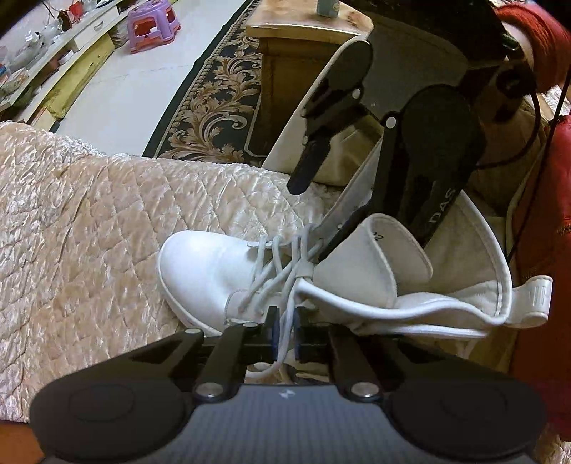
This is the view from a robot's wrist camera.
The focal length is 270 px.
Query: Is pixel x=159, y=278 or is pixel x=151, y=208 the farther one from the camera? Tell me briefly.
Result: It's pixel x=151, y=208.
Query: Please compare pixel x=112, y=335 and pixel x=94, y=190 and say which is nearer to the camera. Tell me briefly.
Result: Pixel x=112, y=335, by the look of it.
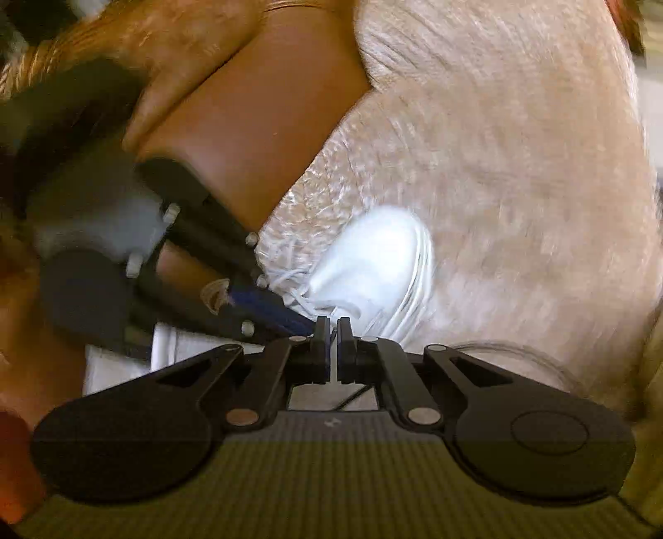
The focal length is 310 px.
Query: Is pixel x=288, y=22 or is pixel x=575, y=275 the farther one from the camera? Tell me briefly.
Result: It's pixel x=288, y=22.
Query: Please compare pixel x=470, y=424 and pixel x=300, y=12 and say which is nearer to the camera. Tell me briefly.
Result: Pixel x=470, y=424, by the look of it.
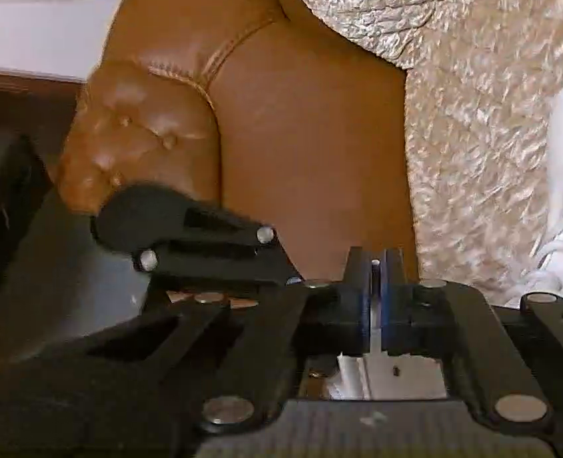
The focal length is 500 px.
Query: Is pixel x=74, y=255 or is pixel x=421, y=215 the farther one from the camera? Tell me briefly.
Result: It's pixel x=421, y=215.
Query: Please compare pixel x=282, y=385 and pixel x=345, y=9 and say which is nearer to the camera. Tell me briefly.
Result: Pixel x=282, y=385, by the look of it.
